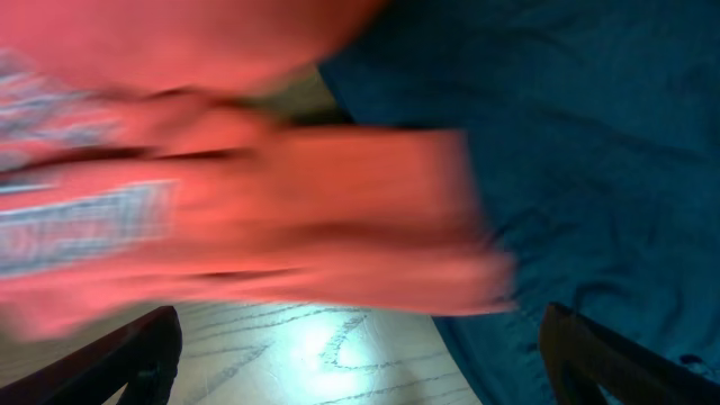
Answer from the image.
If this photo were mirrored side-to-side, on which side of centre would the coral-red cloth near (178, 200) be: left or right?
right
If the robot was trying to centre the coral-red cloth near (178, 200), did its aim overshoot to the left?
no
